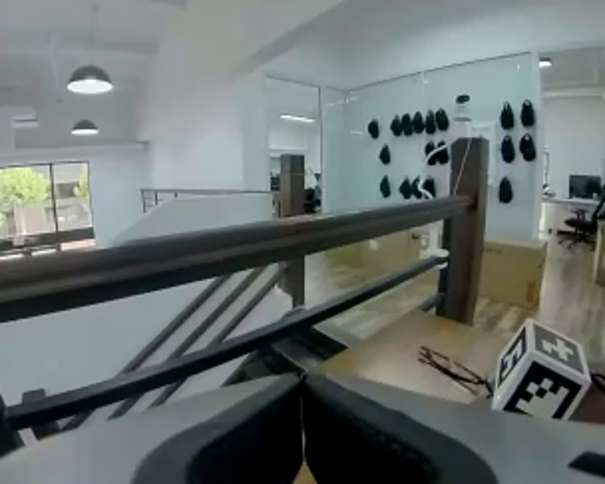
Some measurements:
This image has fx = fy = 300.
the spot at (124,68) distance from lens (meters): 4.35
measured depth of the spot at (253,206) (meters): 2.23
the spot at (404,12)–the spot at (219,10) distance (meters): 2.05
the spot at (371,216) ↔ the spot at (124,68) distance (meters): 5.74
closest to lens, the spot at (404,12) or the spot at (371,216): spot at (371,216)
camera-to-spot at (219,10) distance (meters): 2.50
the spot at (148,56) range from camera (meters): 4.08
